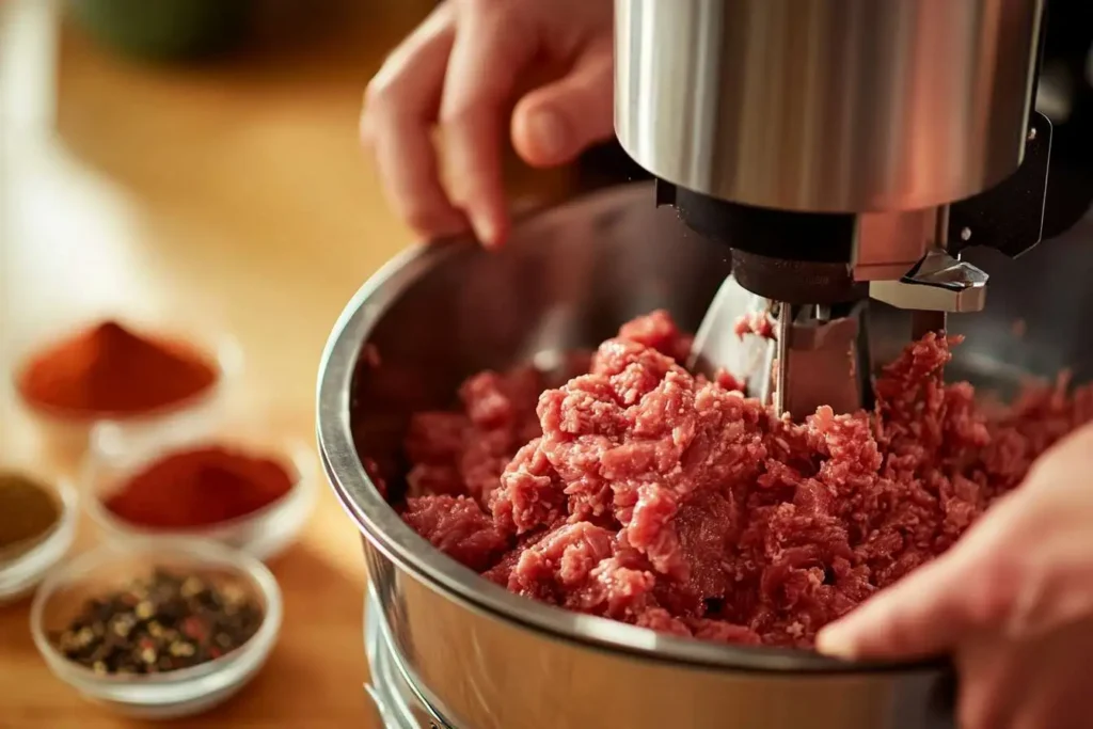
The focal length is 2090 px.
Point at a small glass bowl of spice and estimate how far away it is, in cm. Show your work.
Pixel: (157, 626)
Opposite edges: (31, 630), (280, 619)
Size in pixels = sqrt((280 - 31)^2 + (630 - 619)^2) = 249 px
Physical size ≈ 7.6 cm
Distance from the camera = focal length * physical size / size in pixels = 2090 * 7.6 / 249 = 63.8 cm
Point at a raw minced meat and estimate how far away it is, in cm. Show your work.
Pixel: (714, 487)
Opposite edges: (402, 508), (1091, 415)
Size in pixels = sqrt((1091 - 402)^2 + (508 - 415)^2) = 695 px
Physical size ≈ 17.6 cm
Distance from the camera = focal length * physical size / size in pixels = 2090 * 17.6 / 695 = 52.9 cm
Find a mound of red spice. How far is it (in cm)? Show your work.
Pixel: (114, 374)
Opposite edges: (17, 380), (217, 369)
Size in pixels = sqrt((217 - 17)^2 + (380 - 369)^2) = 200 px
Physical size ≈ 7.0 cm
Distance from the camera = focal length * physical size / size in pixels = 2090 * 7.0 / 200 = 73.2 cm
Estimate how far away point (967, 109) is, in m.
0.475
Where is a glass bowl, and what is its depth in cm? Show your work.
Pixel: (167, 683)
Opposite edges: (31, 618), (278, 633)
Size in pixels = sqrt((278 - 31)^2 + (633 - 618)^2) = 247 px
Physical size ≈ 7.6 cm
Distance from the camera = focal length * physical size / size in pixels = 2090 * 7.6 / 247 = 64.3 cm
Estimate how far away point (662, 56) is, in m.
0.481
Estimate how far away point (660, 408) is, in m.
0.526
